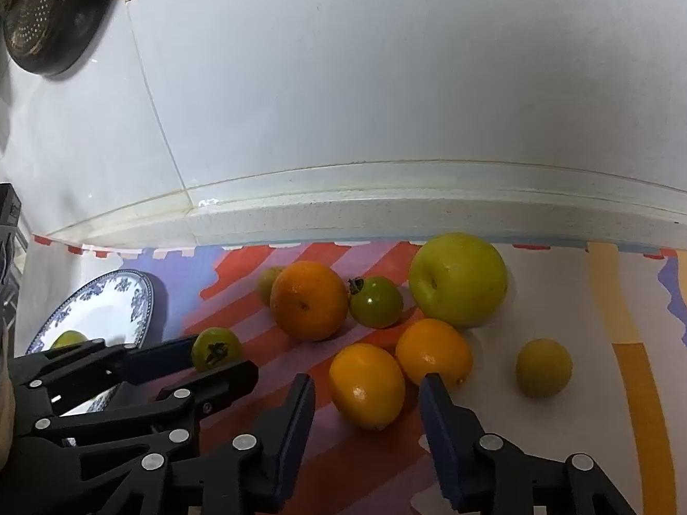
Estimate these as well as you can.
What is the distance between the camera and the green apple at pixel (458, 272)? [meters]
Approximately 0.139m.
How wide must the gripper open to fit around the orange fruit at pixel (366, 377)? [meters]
Approximately 0.031m.
